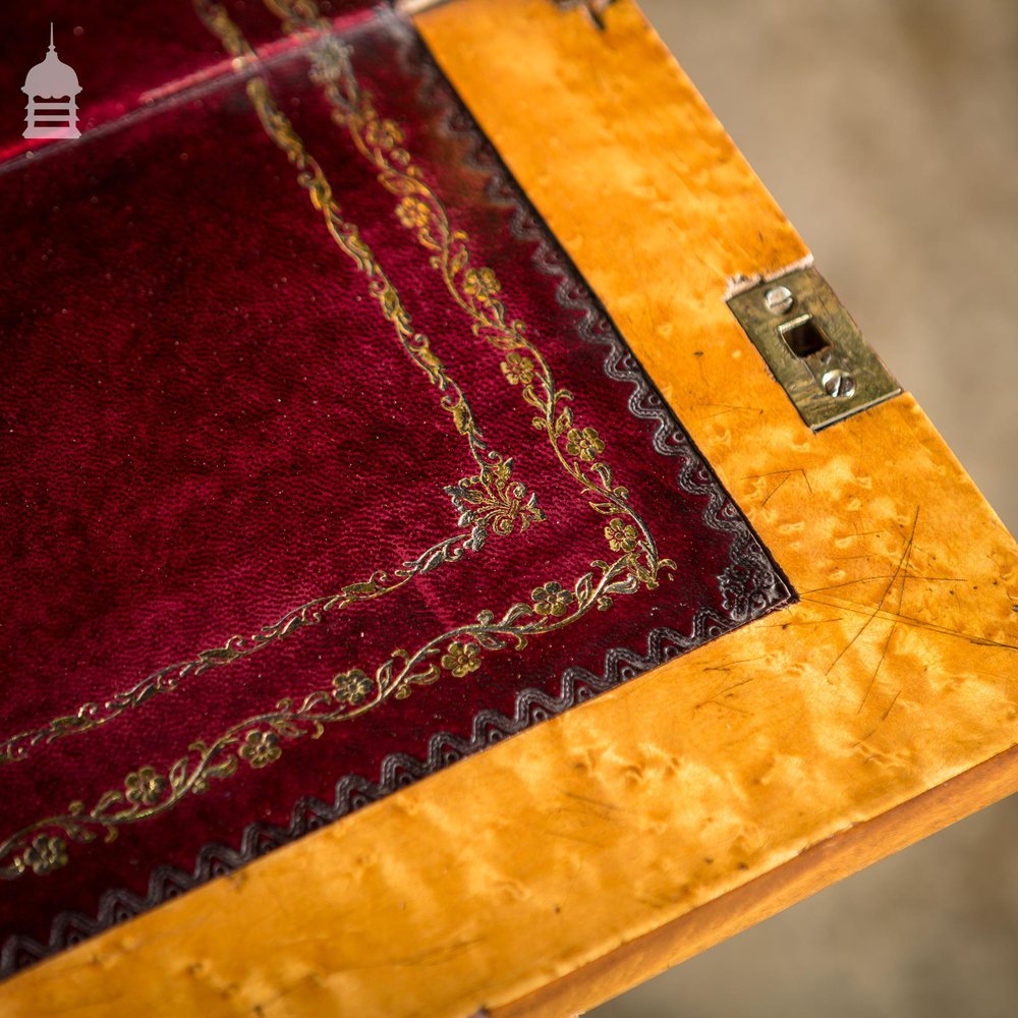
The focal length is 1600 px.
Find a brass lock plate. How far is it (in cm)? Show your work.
Pixel: (813, 347)
Edges: (758, 284), (864, 408)
Size in pixels = sqrt((864 - 758)**2 + (408 - 284)**2) = 163 px
True size ~ 3.5 cm
Depth = focal length * true size / size in pixels = 1600 * 3.5 / 163 = 34.4 cm
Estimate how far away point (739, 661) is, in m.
0.32
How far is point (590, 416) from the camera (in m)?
0.34
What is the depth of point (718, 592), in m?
0.32
